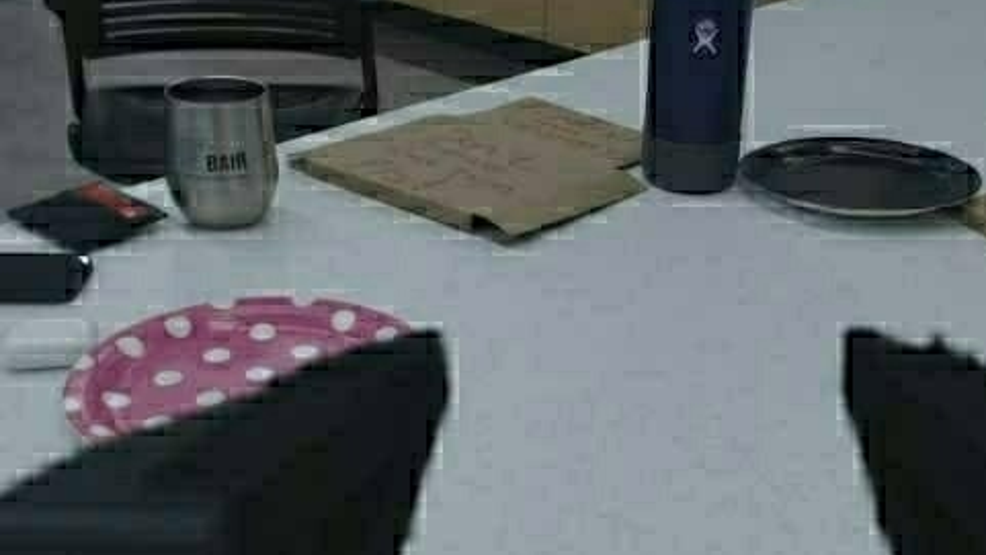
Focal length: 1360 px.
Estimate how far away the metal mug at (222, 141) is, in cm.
101.1
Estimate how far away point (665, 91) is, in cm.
113.1
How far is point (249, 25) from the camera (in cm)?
208.4
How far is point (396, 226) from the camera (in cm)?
106.1
